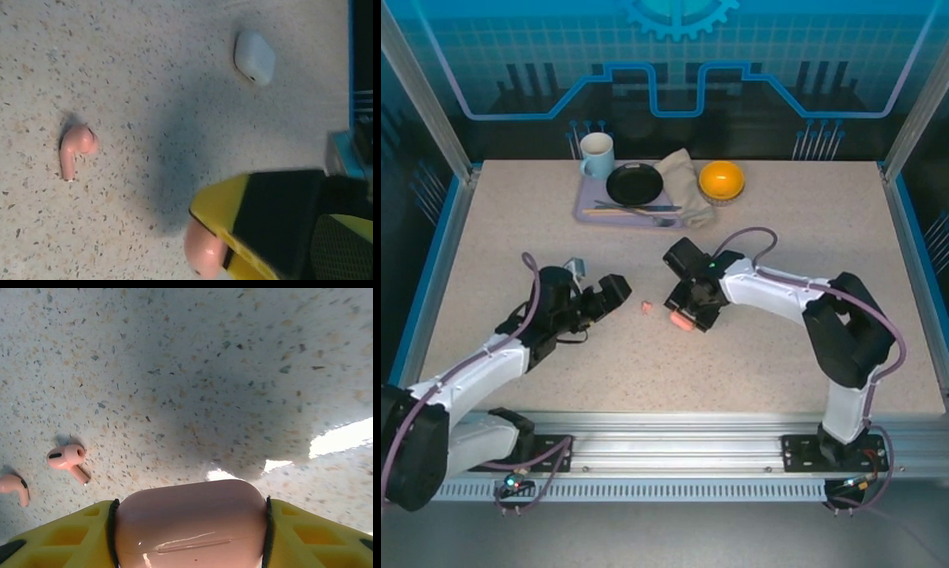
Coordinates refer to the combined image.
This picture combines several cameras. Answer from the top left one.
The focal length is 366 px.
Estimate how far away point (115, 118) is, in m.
0.237
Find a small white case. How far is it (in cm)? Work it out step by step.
Position in the image: (253, 56)
Edges: (255, 30), (255, 83)
Size in the image = 83 - 30 = 53 px
Actual size ≈ 5.3 cm
Distance = focal length * actual size / size in the image = 366 * 5.3 / 53 = 36.6 cm
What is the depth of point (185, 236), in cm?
21.7
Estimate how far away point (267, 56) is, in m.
0.367
